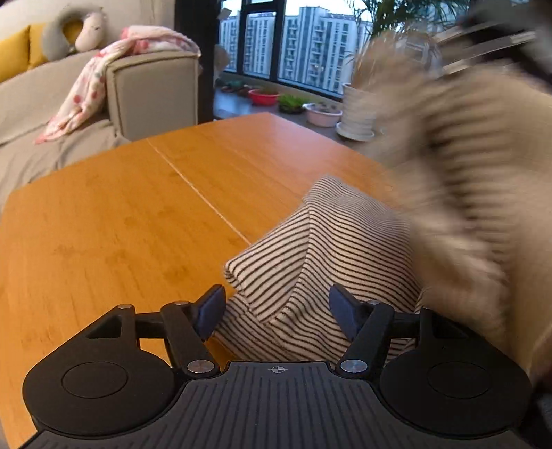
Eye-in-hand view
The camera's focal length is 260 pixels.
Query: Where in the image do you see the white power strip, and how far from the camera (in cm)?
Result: can't see any white power strip
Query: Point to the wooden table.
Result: x=120, y=224
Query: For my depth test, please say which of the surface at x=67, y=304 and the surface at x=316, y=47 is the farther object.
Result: the surface at x=316, y=47
